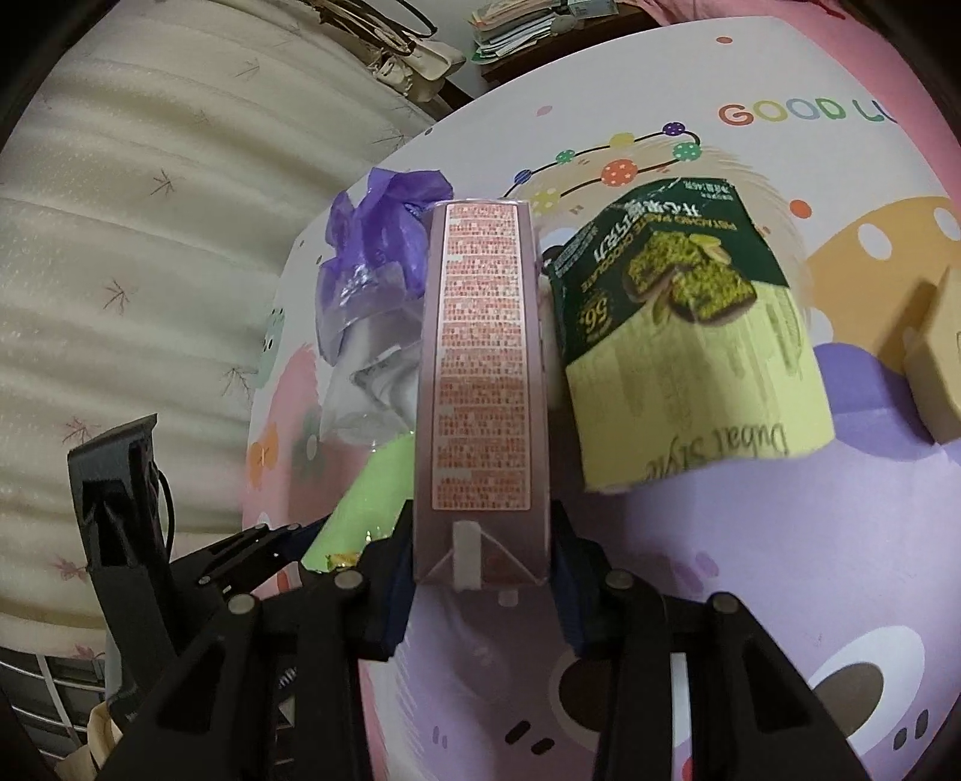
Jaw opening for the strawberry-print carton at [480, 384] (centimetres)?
3.8 cm or so.
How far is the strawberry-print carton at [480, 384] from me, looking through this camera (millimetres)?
About 108 mm from the camera.
